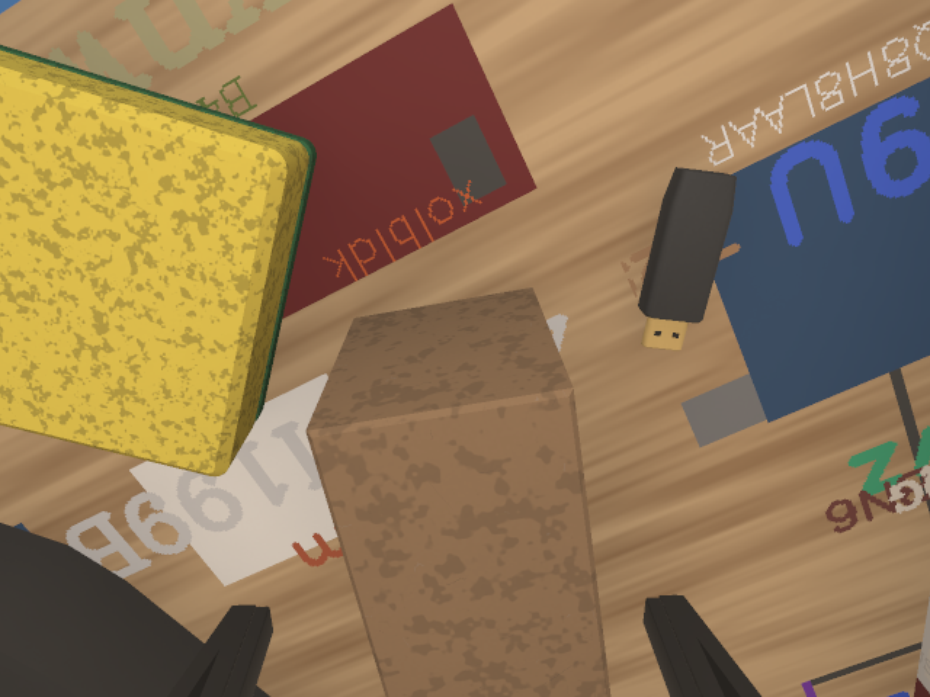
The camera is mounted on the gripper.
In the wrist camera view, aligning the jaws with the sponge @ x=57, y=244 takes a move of 2.4 inches left and 2.2 inches up.
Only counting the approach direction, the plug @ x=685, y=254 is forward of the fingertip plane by 1.5 inches.
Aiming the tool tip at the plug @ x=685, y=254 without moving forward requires 1.7 inches right and 2.0 inches up.
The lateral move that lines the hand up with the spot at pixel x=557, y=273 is 0.8 inches right.
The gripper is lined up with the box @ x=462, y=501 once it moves 0.0 inches right and 1.0 inches up.
